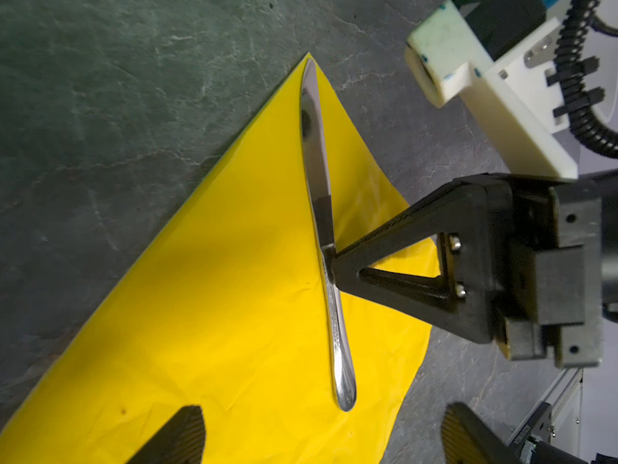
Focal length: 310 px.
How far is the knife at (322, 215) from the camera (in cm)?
16.7
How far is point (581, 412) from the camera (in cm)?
61.3
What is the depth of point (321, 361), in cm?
18.0
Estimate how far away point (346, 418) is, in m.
0.195
